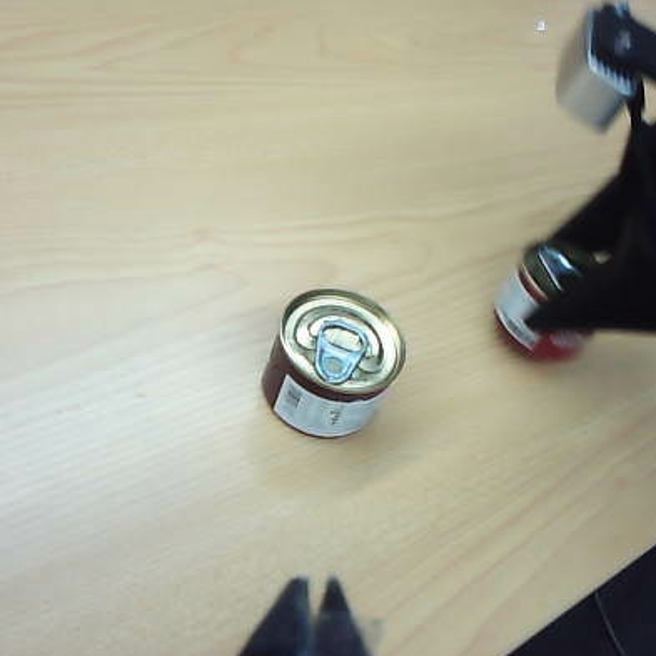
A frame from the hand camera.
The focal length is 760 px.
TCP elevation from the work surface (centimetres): 17.7
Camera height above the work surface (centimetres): 26.9
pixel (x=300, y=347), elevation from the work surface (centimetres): 4.2
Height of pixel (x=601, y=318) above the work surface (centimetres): 6.5
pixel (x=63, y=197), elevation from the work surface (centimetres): 0.0
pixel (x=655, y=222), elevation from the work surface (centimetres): 12.1
